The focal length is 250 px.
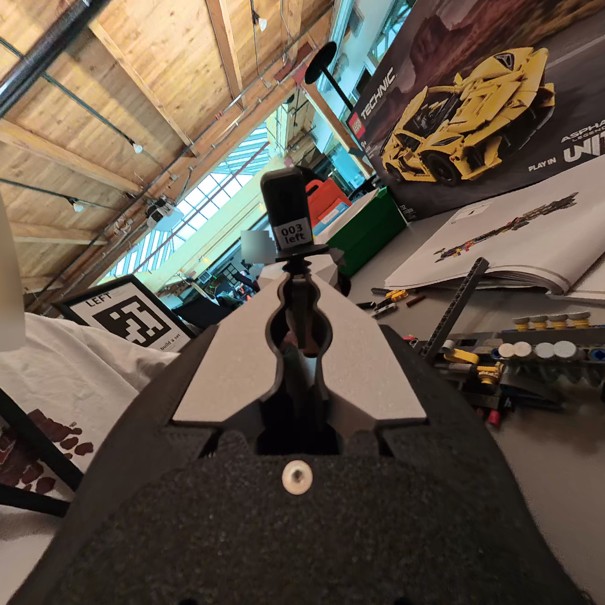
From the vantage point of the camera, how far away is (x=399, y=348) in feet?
0.28

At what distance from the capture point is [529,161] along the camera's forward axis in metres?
0.31

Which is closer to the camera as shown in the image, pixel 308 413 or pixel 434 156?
pixel 308 413

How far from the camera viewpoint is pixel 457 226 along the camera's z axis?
0.40 meters

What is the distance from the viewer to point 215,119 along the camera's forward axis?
15.043 ft

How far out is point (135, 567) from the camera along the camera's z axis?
39 millimetres

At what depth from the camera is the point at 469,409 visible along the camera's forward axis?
6.6 cm

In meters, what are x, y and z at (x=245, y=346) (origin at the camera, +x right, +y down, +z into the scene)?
(-0.019, 0.015, 0.086)

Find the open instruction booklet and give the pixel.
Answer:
(491, 255)

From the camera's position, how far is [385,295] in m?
0.38

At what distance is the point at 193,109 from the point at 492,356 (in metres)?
5.36

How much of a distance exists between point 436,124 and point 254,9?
186.59 inches

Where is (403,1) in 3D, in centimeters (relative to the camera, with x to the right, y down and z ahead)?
(155.5, -463.0, 390.7)

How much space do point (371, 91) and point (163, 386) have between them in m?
0.55

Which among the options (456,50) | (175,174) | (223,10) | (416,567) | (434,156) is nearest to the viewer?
(416,567)

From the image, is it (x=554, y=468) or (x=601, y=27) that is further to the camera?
(x=601, y=27)

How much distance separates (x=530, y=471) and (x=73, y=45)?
3997 millimetres

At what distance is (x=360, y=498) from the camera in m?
0.05
